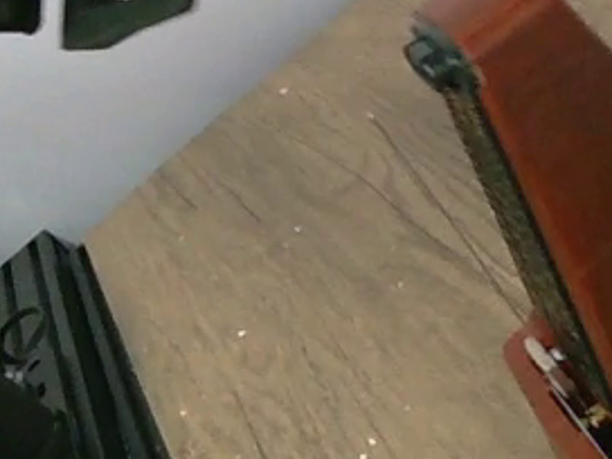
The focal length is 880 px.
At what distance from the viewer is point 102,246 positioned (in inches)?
28.35

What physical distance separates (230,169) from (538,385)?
425mm

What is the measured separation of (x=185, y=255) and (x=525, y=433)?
0.325m

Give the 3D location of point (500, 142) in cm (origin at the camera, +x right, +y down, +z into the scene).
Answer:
(4.5, -2.0, 20.1)

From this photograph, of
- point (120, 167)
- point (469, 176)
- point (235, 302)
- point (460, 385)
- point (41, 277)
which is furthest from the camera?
point (120, 167)

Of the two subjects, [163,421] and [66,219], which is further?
[66,219]

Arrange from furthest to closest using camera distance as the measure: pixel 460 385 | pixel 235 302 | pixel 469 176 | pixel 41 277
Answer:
pixel 41 277, pixel 235 302, pixel 469 176, pixel 460 385

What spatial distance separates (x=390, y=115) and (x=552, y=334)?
0.340 m

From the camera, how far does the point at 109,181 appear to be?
2.701 ft

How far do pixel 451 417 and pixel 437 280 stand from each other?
0.280 ft

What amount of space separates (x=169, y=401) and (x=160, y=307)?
9.2 centimetres

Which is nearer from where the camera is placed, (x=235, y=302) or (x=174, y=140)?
(x=235, y=302)

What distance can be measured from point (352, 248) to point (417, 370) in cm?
11.4

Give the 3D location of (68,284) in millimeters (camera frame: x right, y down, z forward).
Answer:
(-193, 44, 732)

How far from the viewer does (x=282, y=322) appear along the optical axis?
50.6 cm

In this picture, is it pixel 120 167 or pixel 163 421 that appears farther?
pixel 120 167

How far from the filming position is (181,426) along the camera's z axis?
0.499 meters

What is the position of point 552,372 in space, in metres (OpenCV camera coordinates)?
(0.075, 0.043, 0.268)

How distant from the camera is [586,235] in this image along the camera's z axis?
20.8cm

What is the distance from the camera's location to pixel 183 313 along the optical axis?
1.893 feet

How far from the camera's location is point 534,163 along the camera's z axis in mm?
201

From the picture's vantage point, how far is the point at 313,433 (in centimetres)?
43.2

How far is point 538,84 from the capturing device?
7.56 inches
